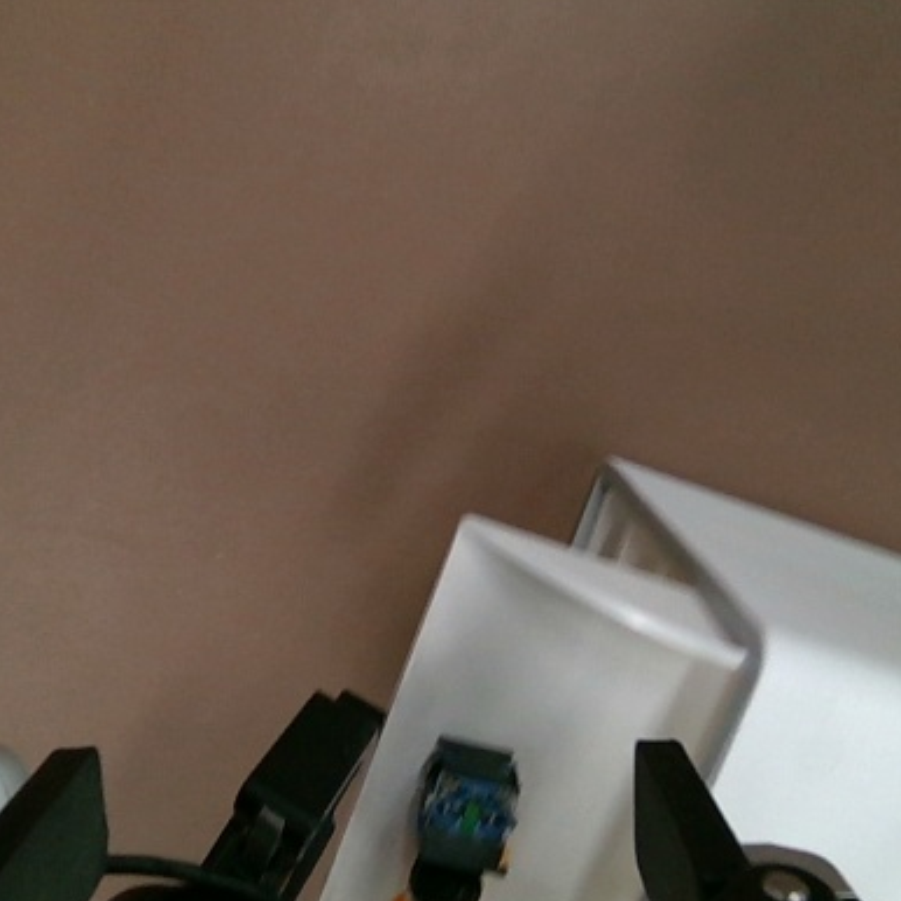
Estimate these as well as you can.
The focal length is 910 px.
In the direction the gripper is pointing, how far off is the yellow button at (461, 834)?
0.182 meters
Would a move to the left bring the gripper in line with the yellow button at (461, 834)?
no
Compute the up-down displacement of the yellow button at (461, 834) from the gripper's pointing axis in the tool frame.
down: 0.123 meters
